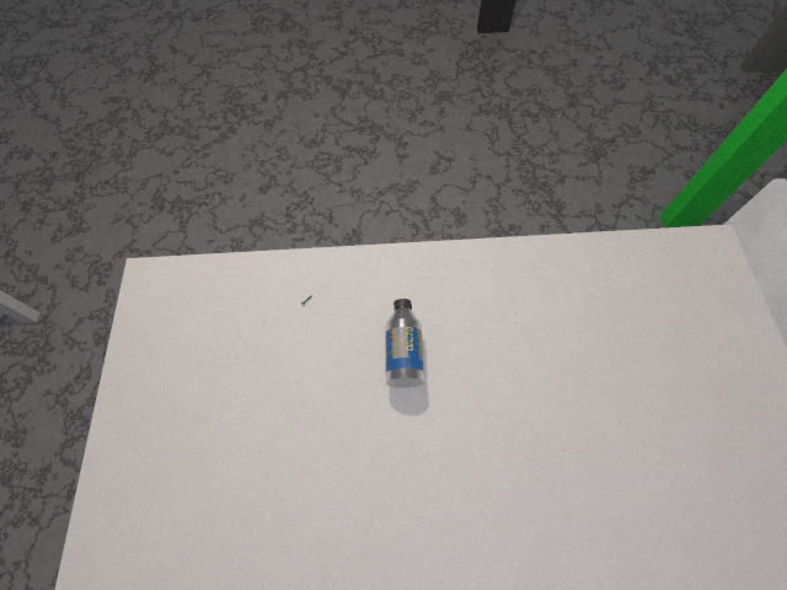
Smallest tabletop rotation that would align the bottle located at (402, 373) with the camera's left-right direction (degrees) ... 89
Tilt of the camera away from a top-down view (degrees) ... 26
